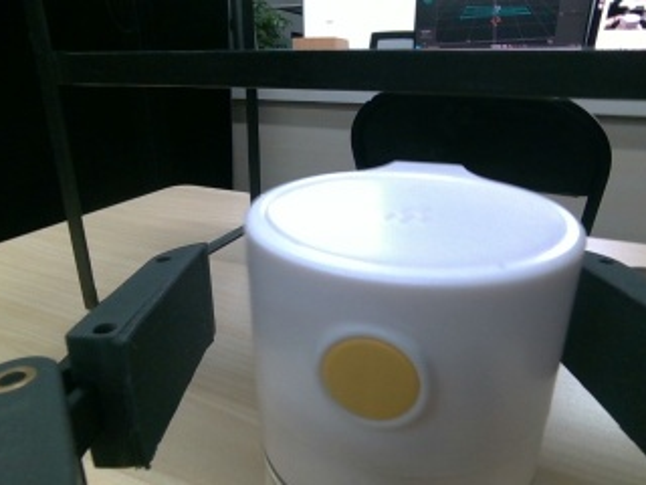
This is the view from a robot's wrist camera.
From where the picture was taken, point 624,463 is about twenty-two centimetres away.
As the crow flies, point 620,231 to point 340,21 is three hundred four centimetres.
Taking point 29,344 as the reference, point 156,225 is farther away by twenty-five centimetres.
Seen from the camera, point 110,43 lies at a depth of one hundred thirty-four centimetres.
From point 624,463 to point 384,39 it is two hundred thirty-seven centimetres.
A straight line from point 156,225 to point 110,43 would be one hundred five centimetres long.
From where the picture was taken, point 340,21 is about three hundred sixty centimetres away.
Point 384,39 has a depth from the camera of two hundred twenty-seven centimetres.
